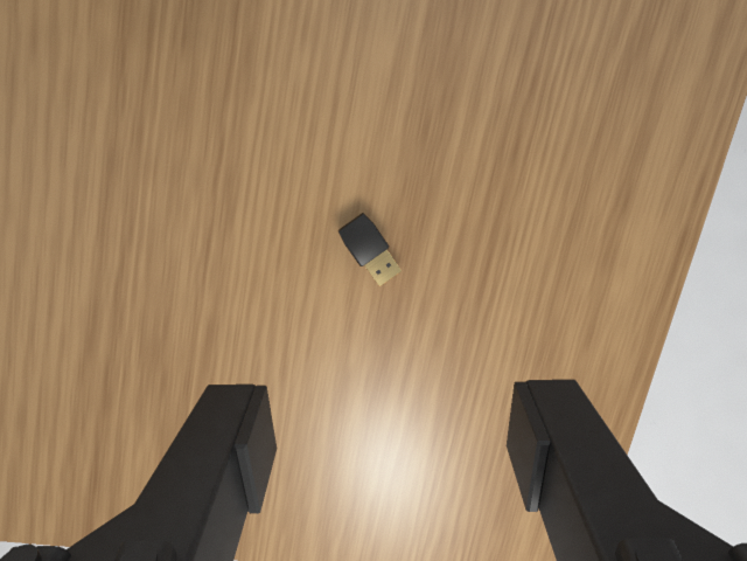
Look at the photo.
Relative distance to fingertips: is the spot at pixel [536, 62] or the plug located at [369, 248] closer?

plug located at [369, 248]

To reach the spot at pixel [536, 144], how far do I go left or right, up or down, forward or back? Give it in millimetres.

right by 65, up by 28, forward by 139

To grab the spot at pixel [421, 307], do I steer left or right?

right

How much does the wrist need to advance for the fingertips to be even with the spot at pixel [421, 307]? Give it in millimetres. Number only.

115

